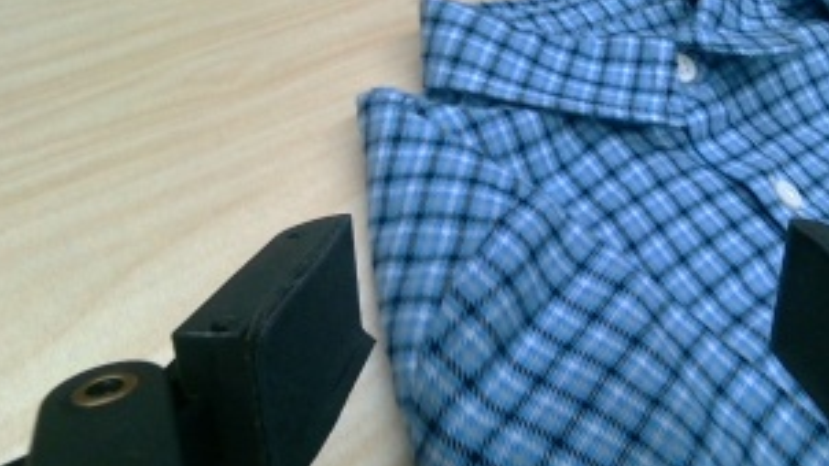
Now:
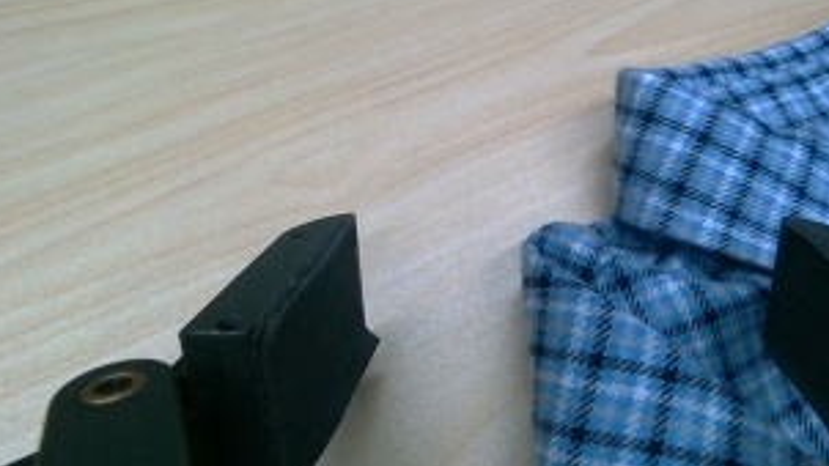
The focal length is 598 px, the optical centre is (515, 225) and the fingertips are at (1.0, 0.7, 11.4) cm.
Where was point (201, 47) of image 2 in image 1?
[121, 2]
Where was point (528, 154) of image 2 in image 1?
[369, 61]
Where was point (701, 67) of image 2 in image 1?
[483, 2]
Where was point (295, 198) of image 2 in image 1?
[201, 91]
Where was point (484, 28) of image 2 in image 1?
out of view
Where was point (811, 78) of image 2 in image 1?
[560, 10]
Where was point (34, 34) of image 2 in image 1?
out of view
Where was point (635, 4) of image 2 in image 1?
out of view
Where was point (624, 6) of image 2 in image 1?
out of view
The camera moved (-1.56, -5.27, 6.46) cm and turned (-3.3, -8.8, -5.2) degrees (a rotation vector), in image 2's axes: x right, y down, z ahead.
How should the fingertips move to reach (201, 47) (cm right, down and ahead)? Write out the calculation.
Match in image 1: (121, 2)
Lens distortion: small
With the camera's turn undone = (121, 2) rotated by (3.3, 8.8, 5.2) degrees = (255, -47)
Parallax in y = -47 - 47 = -94 px
Pixels from centre = -47 - 225 = -272 px
Depth = (focal length * move down - pixels from centre * move ahead) / parallax = (598 * (-5.27) - (-272) * 6.46) / (-94) = (-3151.46 - (-1757.12)) / (-94) = -1394.34 / (-94) = 14.8 cm
Right of the camera = (x - centre x) * depth / focal length = (201 - 515) * 14.8 / 598 = -7.8 cm
Down from the camera = (y - centre y) * depth / focal length = (47 - 225) * 14.8 / 598 = -4.4 cm
Offset = (right, down, depth) - fingertips = (-7.8, -4.4, 14.8) - (1.0, 0.7, 11.4) = (-8.8, -5.1, 3.4) cm
Would the fingertips close on that exact spot? no
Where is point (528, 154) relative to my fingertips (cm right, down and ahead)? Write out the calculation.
Match in image 1: (369, 61)
Lens distortion: small
With the camera's turn undone = (369, 61) rotated by (3.3, 8.8, 5.2) degrees = (478, 19)
Parallax in y = 19 - 154 = -135 px
Pixels from centre = 19 - 225 = -206 px
Depth = (focal length * move down - pixels from centre * move ahead) / parallax = (598 * (-5.27) - (-206) * 6.46) / (-135) = (-3151.46 - (-1330.76)) / (-135) = -1820.7 / (-135) = 13.5 cm
Right of the camera = (x - centre x) * depth / focal length = (528 - 515) * 13.5 / 598 = 0.3 cm
Down from the camera = (y - centre y) * depth / focal length = (154 - 225) * 13.5 / 598 = -1.6 cm
Offset = (right, down, depth) - fingertips = (0.3, -1.6, 13.5) - (1.0, 0.7, 11.4) = (-0.7, -2.3, 2.1) cm
Would the fingertips close on that exact spot? no
